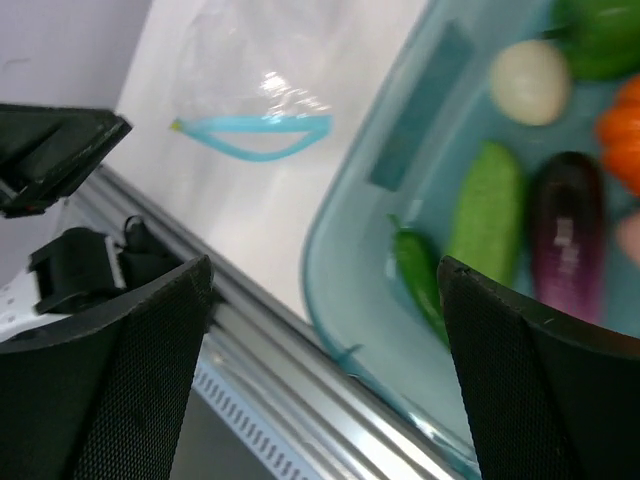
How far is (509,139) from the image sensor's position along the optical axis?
0.302m

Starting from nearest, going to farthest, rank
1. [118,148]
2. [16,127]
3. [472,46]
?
[16,127] → [472,46] → [118,148]

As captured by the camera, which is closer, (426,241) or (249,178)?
(426,241)

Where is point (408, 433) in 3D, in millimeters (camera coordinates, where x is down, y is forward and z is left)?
(163, 331, -71)

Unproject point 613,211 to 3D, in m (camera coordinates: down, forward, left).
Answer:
(-0.021, 0.261, -0.195)

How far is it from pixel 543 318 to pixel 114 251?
0.452 m

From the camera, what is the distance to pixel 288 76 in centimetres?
42.5

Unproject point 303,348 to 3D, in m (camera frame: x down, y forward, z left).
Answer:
(0.107, 0.394, 0.021)

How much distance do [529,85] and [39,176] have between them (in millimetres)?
336

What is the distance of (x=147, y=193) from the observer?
544 millimetres

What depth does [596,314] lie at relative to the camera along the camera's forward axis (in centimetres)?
25.1

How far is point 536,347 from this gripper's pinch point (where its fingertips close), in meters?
0.082

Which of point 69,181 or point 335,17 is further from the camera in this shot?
point 335,17

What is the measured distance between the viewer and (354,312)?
334 mm

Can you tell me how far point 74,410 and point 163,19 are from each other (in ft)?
2.059

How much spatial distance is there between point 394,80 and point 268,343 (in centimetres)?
28.6

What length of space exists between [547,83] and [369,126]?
0.406ft

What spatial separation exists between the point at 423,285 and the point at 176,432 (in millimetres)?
231

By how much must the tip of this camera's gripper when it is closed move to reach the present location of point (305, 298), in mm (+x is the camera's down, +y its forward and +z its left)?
(26, 155, 14)

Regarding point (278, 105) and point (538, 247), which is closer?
point (538, 247)

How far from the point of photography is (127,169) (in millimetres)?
575

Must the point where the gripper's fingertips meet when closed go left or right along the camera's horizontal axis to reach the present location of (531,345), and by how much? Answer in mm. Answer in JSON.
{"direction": "right", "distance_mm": 46}

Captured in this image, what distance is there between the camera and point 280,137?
42.6 centimetres

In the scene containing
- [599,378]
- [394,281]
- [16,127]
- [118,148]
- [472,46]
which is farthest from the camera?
[118,148]

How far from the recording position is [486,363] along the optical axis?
10.8cm

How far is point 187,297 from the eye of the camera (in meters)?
0.128

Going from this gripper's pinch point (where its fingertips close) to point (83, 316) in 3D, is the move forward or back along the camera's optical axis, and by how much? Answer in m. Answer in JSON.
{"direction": "back", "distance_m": 0.061}
